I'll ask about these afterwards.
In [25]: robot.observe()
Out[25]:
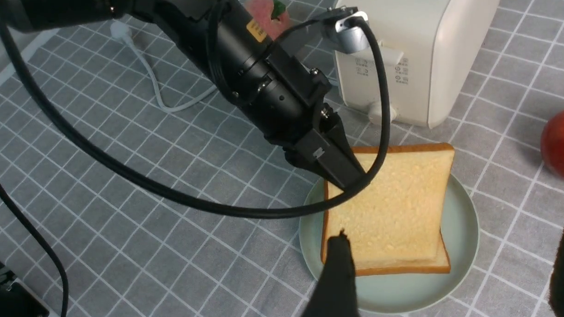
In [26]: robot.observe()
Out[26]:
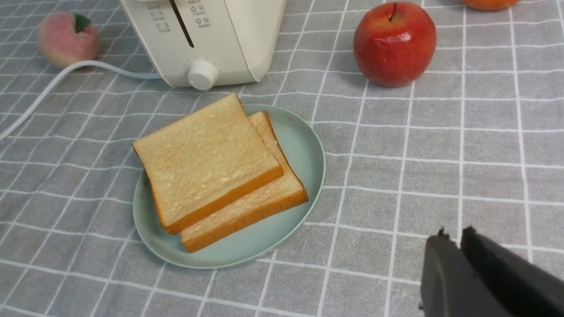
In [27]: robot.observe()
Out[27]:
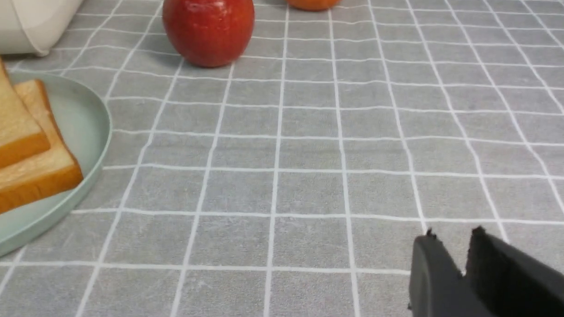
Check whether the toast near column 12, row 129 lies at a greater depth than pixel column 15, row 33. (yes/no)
no

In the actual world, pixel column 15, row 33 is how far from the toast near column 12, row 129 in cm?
13.6 cm

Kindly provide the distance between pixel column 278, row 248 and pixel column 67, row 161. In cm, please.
14.8 cm

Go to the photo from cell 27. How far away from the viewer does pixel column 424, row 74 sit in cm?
39.2 cm

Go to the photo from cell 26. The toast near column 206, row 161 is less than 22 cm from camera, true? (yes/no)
no

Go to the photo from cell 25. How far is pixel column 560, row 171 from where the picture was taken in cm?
41.4 cm

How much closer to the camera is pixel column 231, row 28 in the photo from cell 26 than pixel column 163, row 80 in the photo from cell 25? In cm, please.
28.7 cm

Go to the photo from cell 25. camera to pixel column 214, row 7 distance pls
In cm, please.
29.4 cm

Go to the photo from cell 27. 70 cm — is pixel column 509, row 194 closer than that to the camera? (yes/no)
yes

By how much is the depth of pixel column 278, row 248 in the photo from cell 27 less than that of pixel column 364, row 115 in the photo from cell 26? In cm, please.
18.1 cm

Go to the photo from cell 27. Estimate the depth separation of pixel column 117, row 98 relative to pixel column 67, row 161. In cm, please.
8.1 cm

